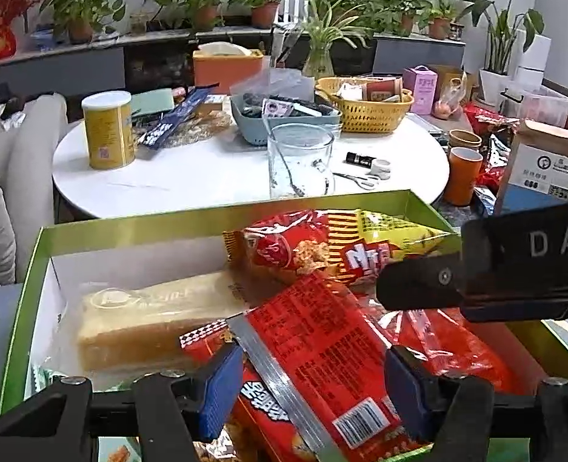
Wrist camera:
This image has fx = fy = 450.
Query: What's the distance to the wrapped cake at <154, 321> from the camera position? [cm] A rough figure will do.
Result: 24
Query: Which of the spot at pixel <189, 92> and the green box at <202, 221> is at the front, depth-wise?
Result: green box at <202, 221>
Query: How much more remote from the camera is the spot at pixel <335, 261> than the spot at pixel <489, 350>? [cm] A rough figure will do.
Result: 4
